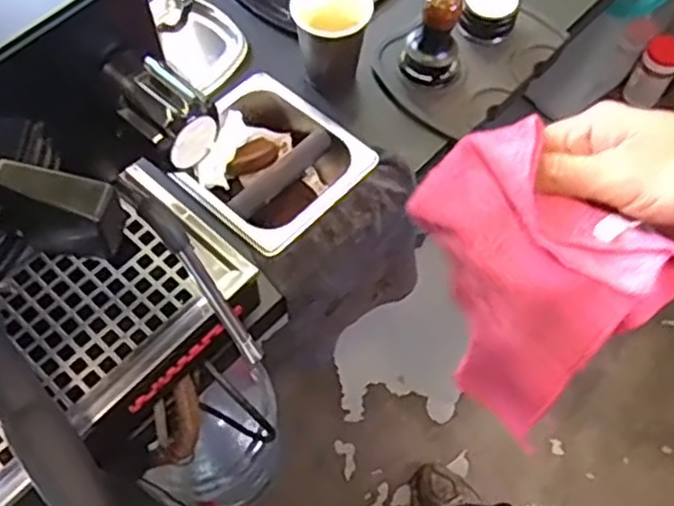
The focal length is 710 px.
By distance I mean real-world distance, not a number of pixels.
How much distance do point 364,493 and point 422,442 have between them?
0.17 metres

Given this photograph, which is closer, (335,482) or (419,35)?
(419,35)

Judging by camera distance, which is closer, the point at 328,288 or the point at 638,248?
the point at 638,248

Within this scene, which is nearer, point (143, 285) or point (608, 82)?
point (143, 285)

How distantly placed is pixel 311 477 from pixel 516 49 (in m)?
0.93

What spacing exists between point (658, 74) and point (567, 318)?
66.85 inches

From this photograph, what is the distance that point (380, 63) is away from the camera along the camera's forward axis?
30.54 inches

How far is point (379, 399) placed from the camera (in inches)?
61.35

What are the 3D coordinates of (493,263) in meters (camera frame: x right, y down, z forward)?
(0.089, 0.006, 0.404)

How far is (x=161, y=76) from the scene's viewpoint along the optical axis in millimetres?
339

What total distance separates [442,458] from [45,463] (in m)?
1.26

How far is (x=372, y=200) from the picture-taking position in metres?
0.69

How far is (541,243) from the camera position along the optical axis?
0.38m

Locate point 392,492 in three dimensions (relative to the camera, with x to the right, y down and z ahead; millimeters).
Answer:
(117, 504, 1479)

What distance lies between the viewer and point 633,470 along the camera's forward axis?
59.81 inches

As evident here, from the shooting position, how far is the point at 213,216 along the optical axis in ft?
2.23

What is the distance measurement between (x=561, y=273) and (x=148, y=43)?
244mm

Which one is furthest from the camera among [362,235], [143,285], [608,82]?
[608,82]

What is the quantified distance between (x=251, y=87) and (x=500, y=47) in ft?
0.93

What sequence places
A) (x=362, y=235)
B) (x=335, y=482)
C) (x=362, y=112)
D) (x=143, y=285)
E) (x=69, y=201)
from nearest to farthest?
1. (x=69, y=201)
2. (x=143, y=285)
3. (x=362, y=235)
4. (x=362, y=112)
5. (x=335, y=482)

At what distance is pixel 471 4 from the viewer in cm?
76.9

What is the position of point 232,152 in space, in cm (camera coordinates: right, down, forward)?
(-10.9, -10.5, 73.8)

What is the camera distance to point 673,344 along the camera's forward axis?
1.61 m
